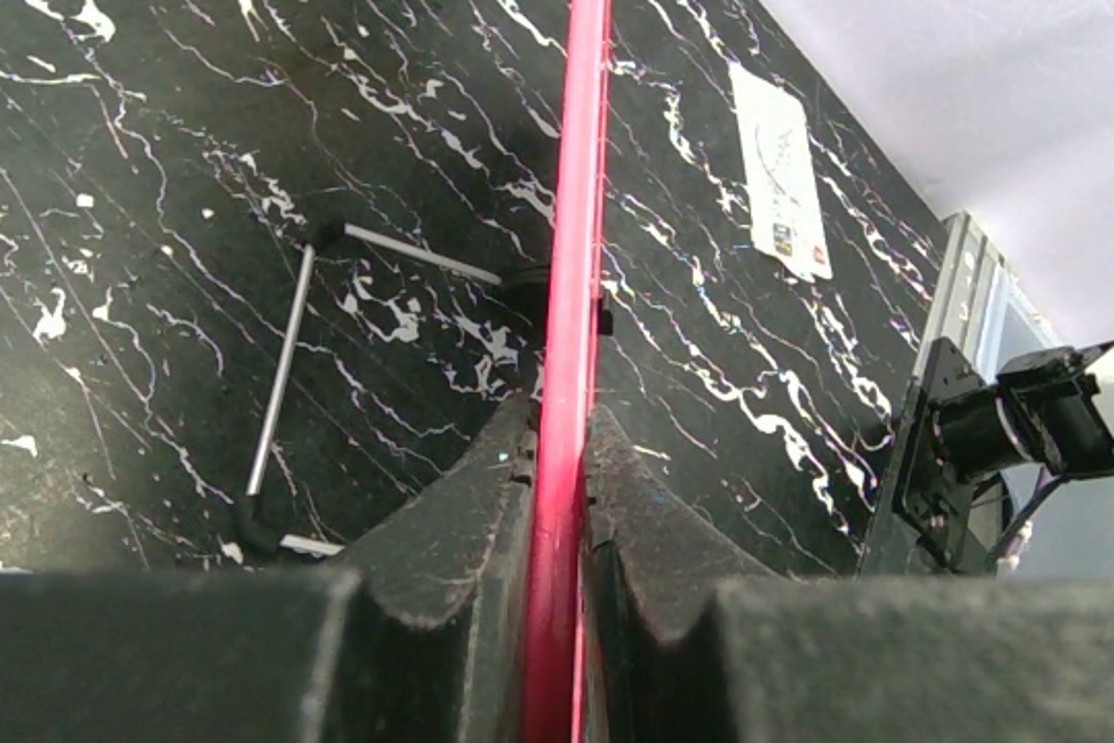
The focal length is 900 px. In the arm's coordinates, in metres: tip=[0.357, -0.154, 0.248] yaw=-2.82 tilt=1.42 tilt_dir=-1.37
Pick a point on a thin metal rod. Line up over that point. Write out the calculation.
Thin metal rod: at (298, 312)
Spot straight below the gripper: (151, 618)
Gap right in the image ≈ 0.033 m
Gap up in the image ≈ 0.134 m
Image right, in the arm's axes = (cos(yaw), sin(yaw)) = (cos(-2.82), sin(-2.82)) = (-0.949, -0.316)
Image up, in the arm's axes = (-sin(yaw), cos(yaw)) = (0.316, -0.949)
Move = gap right * image right + gap up * image up = 0.033 * (-0.949, -0.316) + 0.134 * (0.316, -0.949) = (0.011, -0.138) m
Goal = tip + move = (0.357, -0.154) + (0.011, -0.138) = (0.368, -0.292) m
Length of the move = sqrt(0.011^2 + (-0.138)^2) = 0.138 m
Lined up to begin with (within 0.02 m)? 0.138 >= 0.02, so no
